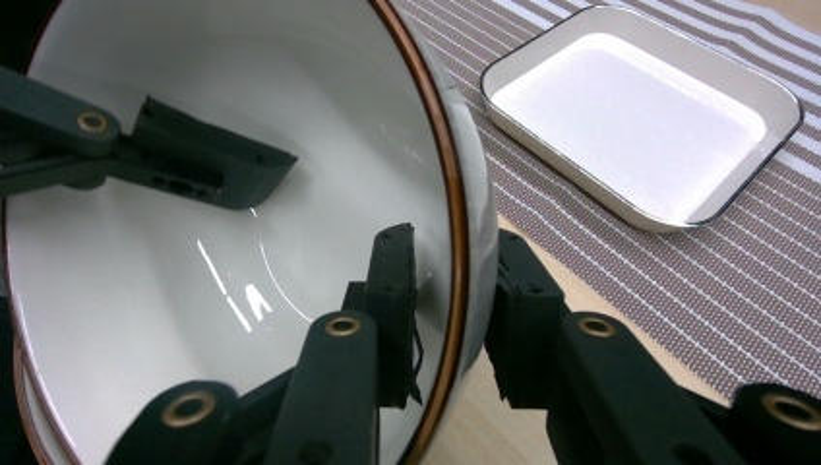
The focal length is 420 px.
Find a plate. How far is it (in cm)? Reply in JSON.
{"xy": [651, 119], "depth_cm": 26.5}
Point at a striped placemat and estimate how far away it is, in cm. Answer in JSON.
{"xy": [713, 285], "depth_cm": 20.6}
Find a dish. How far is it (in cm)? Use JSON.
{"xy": [173, 289], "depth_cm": 15.0}
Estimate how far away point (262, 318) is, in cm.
15.2
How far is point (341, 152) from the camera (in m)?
0.121
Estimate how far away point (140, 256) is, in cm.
14.5
